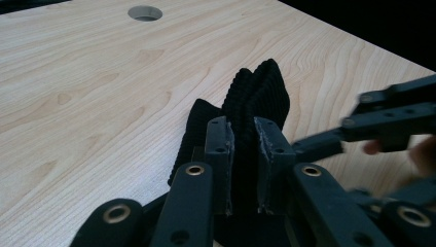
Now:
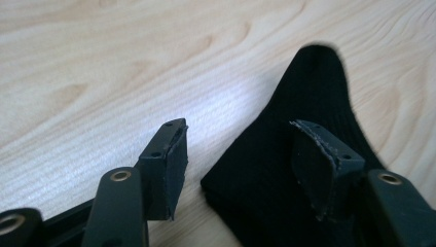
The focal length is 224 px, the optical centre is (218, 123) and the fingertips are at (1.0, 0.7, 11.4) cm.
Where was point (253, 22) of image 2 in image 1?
[173, 89]
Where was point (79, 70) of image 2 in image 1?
[49, 152]
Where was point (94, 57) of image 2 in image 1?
[59, 140]
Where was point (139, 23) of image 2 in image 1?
[89, 109]
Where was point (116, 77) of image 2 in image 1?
[78, 150]
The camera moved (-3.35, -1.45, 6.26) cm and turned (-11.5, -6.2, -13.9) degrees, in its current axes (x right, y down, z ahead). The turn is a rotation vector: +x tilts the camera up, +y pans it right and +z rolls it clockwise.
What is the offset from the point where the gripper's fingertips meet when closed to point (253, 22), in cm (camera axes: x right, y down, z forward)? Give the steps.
Same point in image 1: (173, 89)
Lens distortion: small
With the camera's turn undone = (173, 89) rotated by (11.5, 6.2, 13.9) degrees = (211, 35)
Shift in x = 211 - 253 = -42 px
Pixels from centre = 211 - 218 = -7 px
Depth = (focal length * move right - pixels from centre * move ahead) / shift = (224 * (-3.35) - (-7) * 6.26) / (-42) = (-750.4 - (-43.82)) / (-42) = -706.58 / (-42) = 16.8 cm
Right of the camera = (x - centre x) * depth / focal length = (253 - 218) * 16.8 / 224 = 2.6 cm
Down from the camera = (y - centre y) * depth / focal length = (22 - 123) * 16.8 / 224 = -7.6 cm
From the fingertips = (right, down, depth) - fingertips = (2.6, -7.6, 16.8) - (1.0, 0.7, 11.4) = (1.6, -8.3, 5.4) cm
If I closed now, would that point be between the fingertips? no
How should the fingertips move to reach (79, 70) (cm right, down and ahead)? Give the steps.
Same point in image 1: (49, 152)
Lens distortion: small
With the camera's turn undone = (49, 152) rotated by (11.5, 6.2, 13.9) degrees = (86, 71)
Shift in x = 86 - 79 = 7 px, too small to triangulate
Estimated depth ≈ 12.2 cm
Right of the camera = (x - centre x) * depth / focal length = (79 - 218) * 12.2 / 224 = -7.6 cm
Down from the camera = (y - centre y) * depth / focal length = (70 - 123) * 12.2 / 224 = -2.9 cm
From the fingertips = (right, down, depth) - fingertips = (-7.6, -2.9, 12.2) - (1.0, 0.7, 11.4) = (-8.6, -3.6, 0.8) cm
If I closed now, would that point be between the fingertips? no
